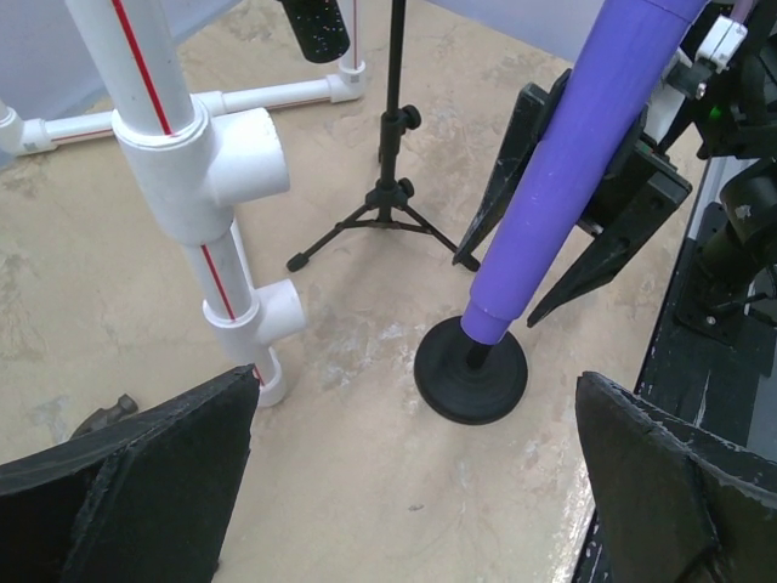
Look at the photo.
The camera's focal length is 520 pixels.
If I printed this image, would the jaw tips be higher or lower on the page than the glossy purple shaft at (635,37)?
lower
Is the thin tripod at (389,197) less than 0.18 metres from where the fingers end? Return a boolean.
false
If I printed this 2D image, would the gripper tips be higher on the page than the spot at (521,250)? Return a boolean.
false
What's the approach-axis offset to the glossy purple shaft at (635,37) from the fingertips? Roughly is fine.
12 centimetres
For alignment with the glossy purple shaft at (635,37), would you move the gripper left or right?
right
